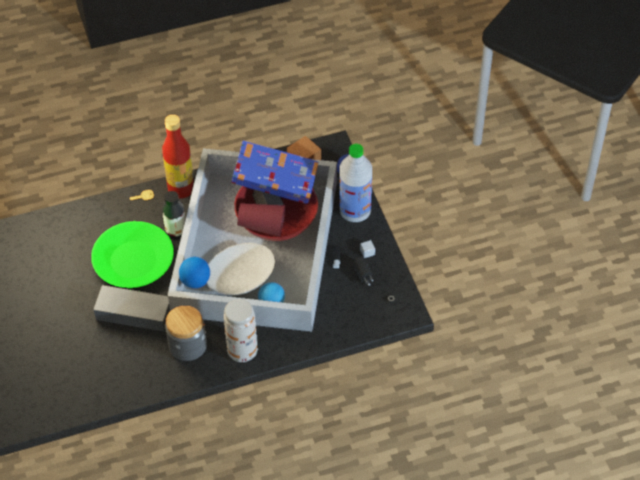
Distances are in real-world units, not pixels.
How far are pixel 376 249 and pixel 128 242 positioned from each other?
541 millimetres

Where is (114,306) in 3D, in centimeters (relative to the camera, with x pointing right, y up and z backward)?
(-42.9, -13.9, -307.1)

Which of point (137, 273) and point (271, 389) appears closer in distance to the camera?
point (137, 273)

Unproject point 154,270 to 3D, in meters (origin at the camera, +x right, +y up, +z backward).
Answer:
(-0.356, -0.066, -3.163)

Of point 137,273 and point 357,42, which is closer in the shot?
point 137,273

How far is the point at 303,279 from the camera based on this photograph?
3.15 m

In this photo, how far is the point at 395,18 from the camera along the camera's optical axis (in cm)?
484.6

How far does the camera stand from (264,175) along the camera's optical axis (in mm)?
3187

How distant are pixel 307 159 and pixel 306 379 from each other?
982 mm

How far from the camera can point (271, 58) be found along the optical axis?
474.3 cm

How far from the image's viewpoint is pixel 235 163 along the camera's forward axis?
328.4cm

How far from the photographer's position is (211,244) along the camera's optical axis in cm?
321.0

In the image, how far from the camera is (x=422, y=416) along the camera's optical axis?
3.96m

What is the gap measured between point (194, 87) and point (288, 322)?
1768mm

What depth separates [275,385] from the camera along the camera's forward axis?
4016 millimetres

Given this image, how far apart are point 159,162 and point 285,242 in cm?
136.4

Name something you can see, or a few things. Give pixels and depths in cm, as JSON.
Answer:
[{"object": "plate", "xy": [132, 254], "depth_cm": 319.4}, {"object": "ball", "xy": [194, 272], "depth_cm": 303.7}]

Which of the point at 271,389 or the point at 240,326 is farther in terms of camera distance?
the point at 271,389
